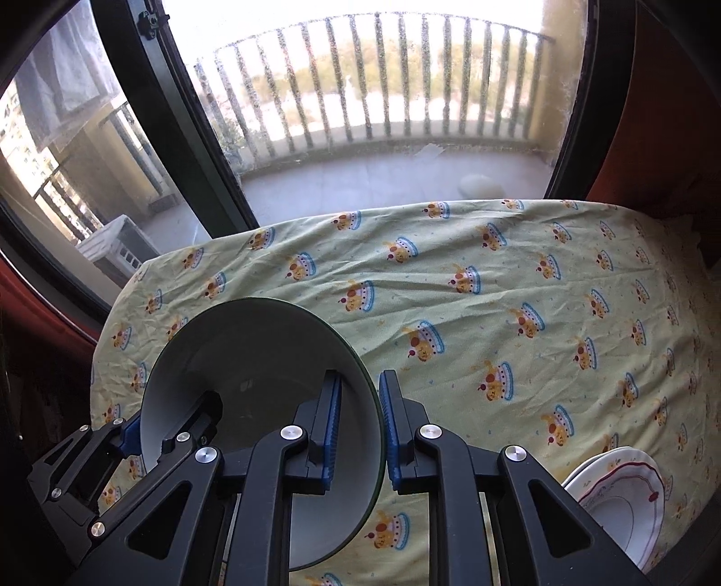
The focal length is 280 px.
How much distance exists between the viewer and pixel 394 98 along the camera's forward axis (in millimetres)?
386

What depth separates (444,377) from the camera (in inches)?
9.38

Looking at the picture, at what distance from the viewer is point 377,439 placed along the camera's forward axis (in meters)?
0.093

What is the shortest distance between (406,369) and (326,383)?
15.3cm

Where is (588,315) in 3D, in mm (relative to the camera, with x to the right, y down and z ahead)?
(269, 8, 242)

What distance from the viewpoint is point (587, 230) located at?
299 millimetres

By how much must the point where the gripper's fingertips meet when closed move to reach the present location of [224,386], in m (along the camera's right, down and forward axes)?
(-0.074, 0.006, 0.006)

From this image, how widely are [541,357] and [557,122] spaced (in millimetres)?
515

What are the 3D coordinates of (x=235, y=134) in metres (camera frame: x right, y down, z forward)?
(-0.230, -0.326, 0.405)

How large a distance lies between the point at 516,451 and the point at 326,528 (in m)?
0.080

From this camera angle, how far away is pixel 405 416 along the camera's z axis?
0.086 metres

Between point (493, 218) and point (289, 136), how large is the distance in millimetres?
385

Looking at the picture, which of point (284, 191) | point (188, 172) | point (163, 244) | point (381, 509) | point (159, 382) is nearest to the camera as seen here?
point (159, 382)

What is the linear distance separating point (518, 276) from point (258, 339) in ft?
0.920

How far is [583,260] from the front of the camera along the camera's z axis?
277 mm

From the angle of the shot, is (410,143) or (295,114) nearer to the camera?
(295,114)

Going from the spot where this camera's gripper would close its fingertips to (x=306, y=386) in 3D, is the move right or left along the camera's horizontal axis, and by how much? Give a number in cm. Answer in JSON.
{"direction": "left", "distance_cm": 2.6}

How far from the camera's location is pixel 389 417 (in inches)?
3.47

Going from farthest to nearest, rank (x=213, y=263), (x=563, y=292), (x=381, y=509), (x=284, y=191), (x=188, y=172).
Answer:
(x=284, y=191) → (x=188, y=172) → (x=213, y=263) → (x=563, y=292) → (x=381, y=509)

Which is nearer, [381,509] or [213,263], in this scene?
[381,509]

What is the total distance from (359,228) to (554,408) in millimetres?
297

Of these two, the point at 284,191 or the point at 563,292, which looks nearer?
the point at 563,292

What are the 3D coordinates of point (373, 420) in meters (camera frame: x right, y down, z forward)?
(0.006, 0.042, 0.098)

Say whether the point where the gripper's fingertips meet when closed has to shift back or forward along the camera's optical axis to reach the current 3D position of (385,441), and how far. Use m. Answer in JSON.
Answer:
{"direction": "back", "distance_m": 0.039}

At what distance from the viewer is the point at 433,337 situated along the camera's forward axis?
25.7 cm

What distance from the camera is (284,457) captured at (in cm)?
6.8

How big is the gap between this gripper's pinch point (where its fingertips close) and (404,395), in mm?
120
